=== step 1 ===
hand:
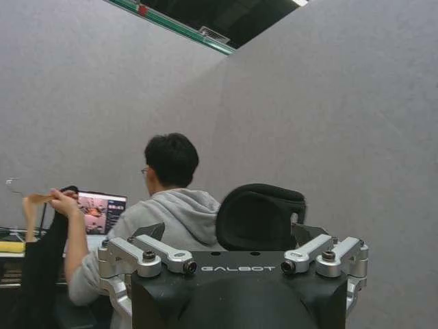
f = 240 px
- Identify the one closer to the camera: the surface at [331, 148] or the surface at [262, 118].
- The surface at [331, 148].
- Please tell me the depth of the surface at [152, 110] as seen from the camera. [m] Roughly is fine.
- 1.64 metres.
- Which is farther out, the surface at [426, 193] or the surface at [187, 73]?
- The surface at [187, 73].
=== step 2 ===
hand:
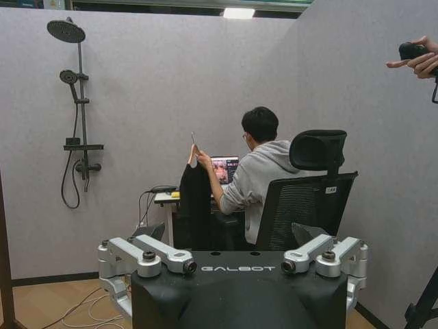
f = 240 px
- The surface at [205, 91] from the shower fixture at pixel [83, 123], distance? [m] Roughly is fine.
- 1.02 metres.
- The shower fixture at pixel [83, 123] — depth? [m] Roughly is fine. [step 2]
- 1.87 metres.
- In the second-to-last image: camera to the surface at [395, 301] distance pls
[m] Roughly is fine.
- 0.75 metres.
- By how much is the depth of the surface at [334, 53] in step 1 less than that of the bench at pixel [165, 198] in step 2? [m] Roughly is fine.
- 0.55 metres.
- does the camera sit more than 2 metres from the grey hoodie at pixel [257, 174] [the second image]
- No.
